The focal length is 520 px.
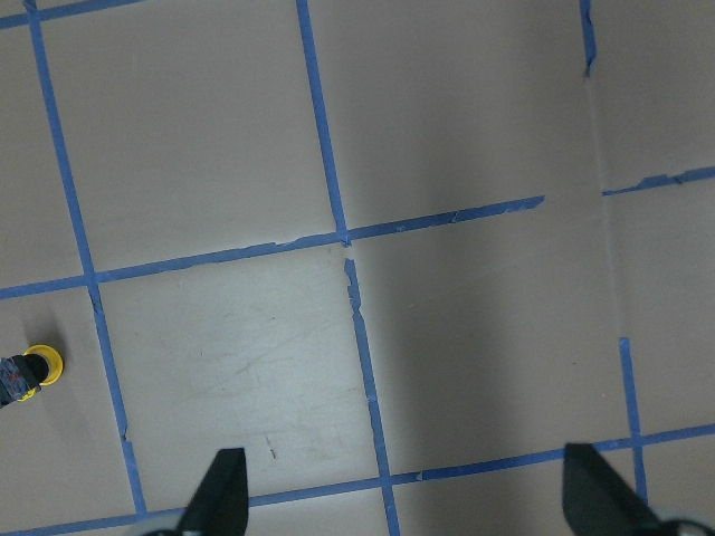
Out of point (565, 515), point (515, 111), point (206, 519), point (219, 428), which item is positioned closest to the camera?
point (206, 519)

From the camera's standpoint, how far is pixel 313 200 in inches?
18.51

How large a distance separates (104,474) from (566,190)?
0.513 metres

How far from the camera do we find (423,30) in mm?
453

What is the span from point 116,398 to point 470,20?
474 mm

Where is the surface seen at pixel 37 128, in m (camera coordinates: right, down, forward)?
(-0.292, -0.128, 0.466)

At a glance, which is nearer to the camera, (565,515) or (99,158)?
(565,515)

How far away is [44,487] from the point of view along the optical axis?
1.655 ft

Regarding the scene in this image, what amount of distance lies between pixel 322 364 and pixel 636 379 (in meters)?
0.294

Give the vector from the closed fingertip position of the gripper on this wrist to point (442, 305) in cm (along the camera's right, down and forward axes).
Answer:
(6.4, -2.5, 31.9)

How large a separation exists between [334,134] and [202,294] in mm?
190

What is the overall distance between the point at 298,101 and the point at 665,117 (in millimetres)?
325

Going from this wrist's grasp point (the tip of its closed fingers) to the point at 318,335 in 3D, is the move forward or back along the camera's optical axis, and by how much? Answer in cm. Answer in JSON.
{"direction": "forward", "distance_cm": 32.4}

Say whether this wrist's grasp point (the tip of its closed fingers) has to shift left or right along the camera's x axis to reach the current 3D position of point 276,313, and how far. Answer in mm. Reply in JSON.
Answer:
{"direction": "left", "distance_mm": 91}

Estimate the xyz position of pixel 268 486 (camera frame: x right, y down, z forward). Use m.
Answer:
(-0.089, 0.209, 0.501)

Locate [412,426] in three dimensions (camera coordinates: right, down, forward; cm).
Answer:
(5.0, 14.8, 49.2)

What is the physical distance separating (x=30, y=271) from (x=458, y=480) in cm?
44.9

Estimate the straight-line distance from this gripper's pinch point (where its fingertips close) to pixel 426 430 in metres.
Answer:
0.349

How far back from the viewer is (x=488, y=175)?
0.466m

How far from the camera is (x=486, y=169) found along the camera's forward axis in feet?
1.526

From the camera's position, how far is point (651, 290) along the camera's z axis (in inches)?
18.71

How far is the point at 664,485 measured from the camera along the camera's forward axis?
49.6cm

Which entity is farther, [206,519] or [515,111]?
[515,111]

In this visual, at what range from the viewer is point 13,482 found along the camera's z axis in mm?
504

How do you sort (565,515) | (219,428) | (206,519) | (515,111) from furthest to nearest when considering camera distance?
(219,428)
(515,111)
(565,515)
(206,519)

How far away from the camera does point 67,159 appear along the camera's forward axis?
0.469 m

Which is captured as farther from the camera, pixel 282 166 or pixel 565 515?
pixel 282 166
